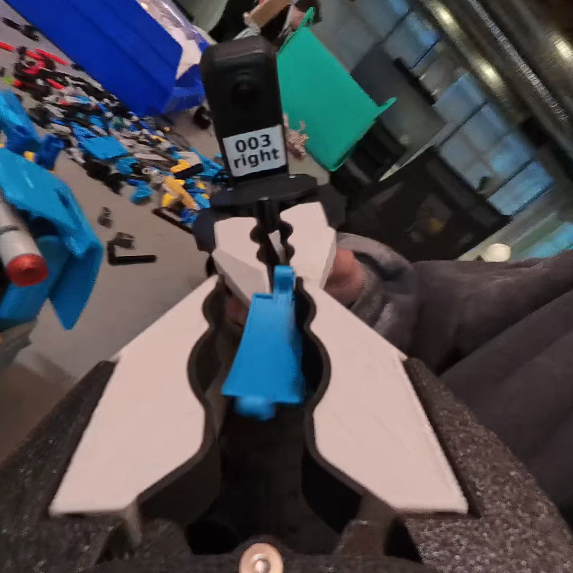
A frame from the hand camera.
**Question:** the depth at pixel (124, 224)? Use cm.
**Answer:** 31.9

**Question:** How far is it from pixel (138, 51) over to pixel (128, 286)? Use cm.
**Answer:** 33.4

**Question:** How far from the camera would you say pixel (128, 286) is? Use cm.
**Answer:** 27.0

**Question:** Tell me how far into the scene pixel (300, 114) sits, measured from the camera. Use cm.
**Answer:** 140.8

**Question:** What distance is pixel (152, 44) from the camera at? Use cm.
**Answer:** 45.3

